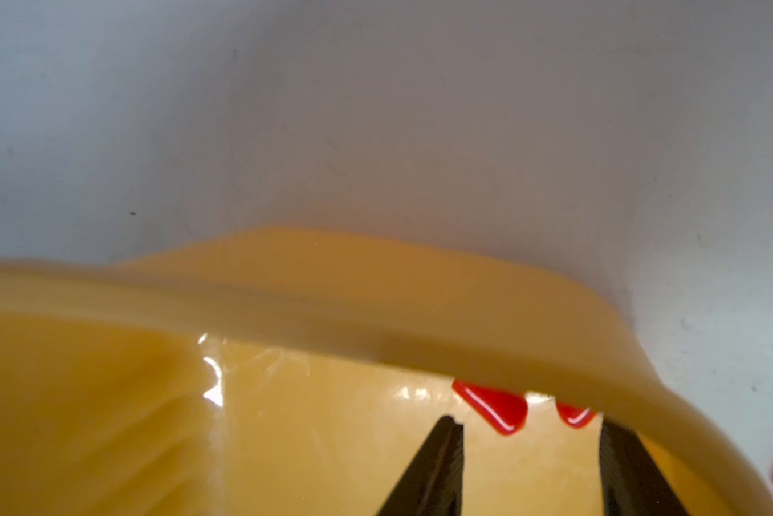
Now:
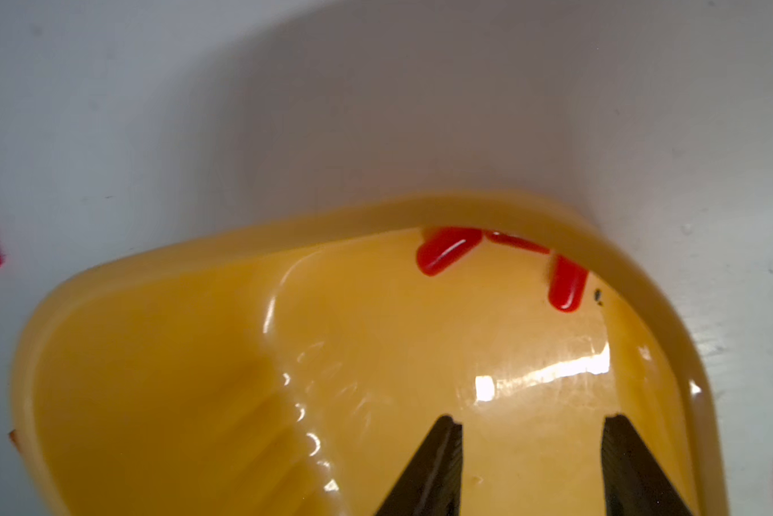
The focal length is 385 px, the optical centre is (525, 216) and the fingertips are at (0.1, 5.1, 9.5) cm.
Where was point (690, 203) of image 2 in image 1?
[699, 297]
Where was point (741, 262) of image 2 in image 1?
[732, 373]
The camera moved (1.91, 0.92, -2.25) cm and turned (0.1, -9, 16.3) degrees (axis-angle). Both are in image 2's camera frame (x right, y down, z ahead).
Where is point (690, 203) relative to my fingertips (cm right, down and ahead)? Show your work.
Match in image 1: (699, 297)
Lens distortion: small
With the camera's turn undone = (699, 297) rotated by (-0.1, 9, -16.3) degrees = (796, 239)
Disparity in x = 796 - 690 = 106 px
Pixels from centre = 796 - 525 = 271 px
Depth = (focal length × move right - pixels from centre × move ahead) / disparity = (385 × 1.91 - 271 × (-2.25)) / 106 = (735.35 - (-609.75)) / 106 = 1345.1 / 106 = 12.7 cm
Right of the camera = (x - centre x) × depth / focal length = (690 - 525) × 12.7 / 385 = 5.4 cm
Down from the camera = (y - centre y) × depth / focal length = (203 - 216) × 12.7 / 385 = -0.4 cm
Offset = (right, down, depth) - fingertips = (5.4, -0.4, 12.7) - (0.1, 5.1, 9.5) = (5.3, -5.5, 3.2) cm
Between the fingers? no
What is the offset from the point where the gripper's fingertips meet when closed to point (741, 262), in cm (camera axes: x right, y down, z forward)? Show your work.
Match in image 1: (732, 373)
Lens distortion: small
With the camera's turn undone = (732, 373) rotated by (-0.1, 9, -16.3) degrees = (860, 311)
Disparity in x = 860 - 741 = 119 px
Pixels from centre = 860 - 525 = 335 px
Depth = (focal length × move right - pixels from centre × move ahead) / disparity = (385 × 1.91 - 335 × (-2.25)) / 119 = (735.35 - (-753.75)) / 119 = 1489.1 / 119 = 12.5 cm
Right of the camera = (x - centre x) × depth / focal length = (741 - 525) × 12.5 / 385 = 7.0 cm
Down from the camera = (y - centre y) × depth / focal length = (262 - 216) × 12.5 / 385 = 1.5 cm
Offset = (right, down, depth) - fingertips = (7.0, 1.5, 12.5) - (0.1, 5.1, 9.5) = (6.9, -3.6, 3.0) cm
Between the fingers? no
